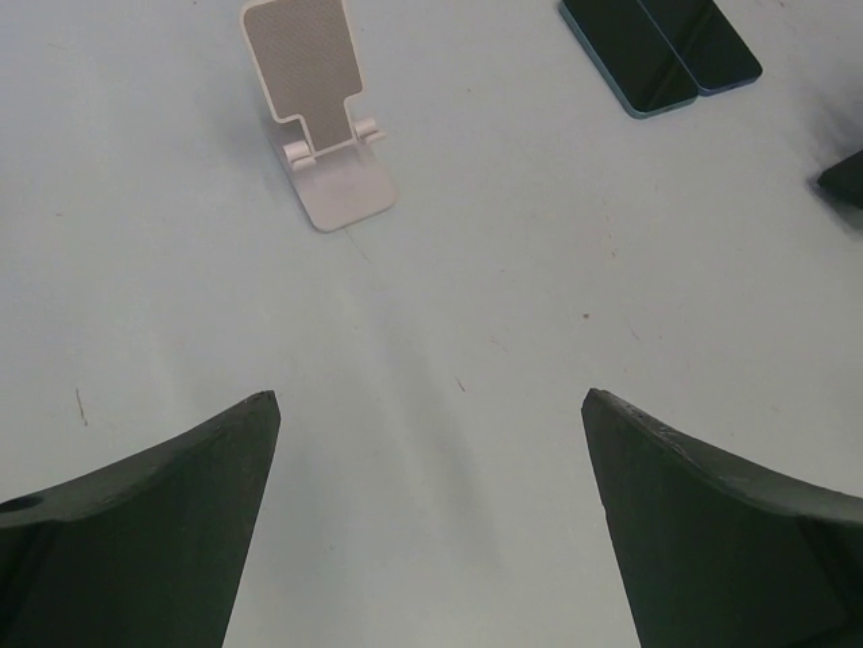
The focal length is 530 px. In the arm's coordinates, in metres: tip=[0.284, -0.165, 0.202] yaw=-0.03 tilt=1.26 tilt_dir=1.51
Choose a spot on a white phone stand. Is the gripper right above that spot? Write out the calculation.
White phone stand: pixel (301, 43)
Where the gripper would land: (410, 471)
Gap right in the image ≈ -0.071 m
Gap up in the image ≈ 0.238 m
Image right, in the arm's axes = (cos(yaw), sin(yaw)) = (cos(-0.03), sin(-0.03)) = (1.000, -0.030)
Image up, in the arm's axes = (-sin(yaw), cos(yaw)) = (0.030, 1.000)
Move = gap right · image right + gap up · image up = -0.071 · (1.000, -0.030) + 0.238 · (0.030, 1.000) = (-0.064, 0.240) m
Goal = tip + move = (0.284, -0.165) + (-0.064, 0.240) = (0.220, 0.075) m
Distance to move = √((-0.064)² + 0.240²) = 0.248 m
Lined up (within 0.02 m)? 0.248 ≥ 0.02, so no
